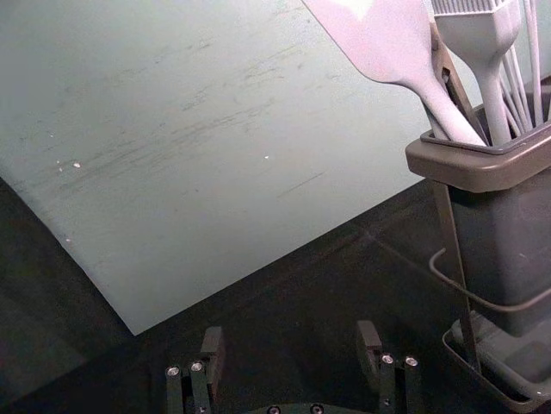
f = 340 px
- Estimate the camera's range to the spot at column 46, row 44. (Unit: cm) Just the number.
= 52.1
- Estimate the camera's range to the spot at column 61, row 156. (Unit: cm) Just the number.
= 57.7
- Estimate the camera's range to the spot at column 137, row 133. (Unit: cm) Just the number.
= 60.5
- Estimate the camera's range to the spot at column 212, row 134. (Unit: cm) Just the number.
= 64.9
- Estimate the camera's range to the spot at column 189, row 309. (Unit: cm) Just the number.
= 53.8
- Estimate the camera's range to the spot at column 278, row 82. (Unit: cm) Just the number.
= 66.1
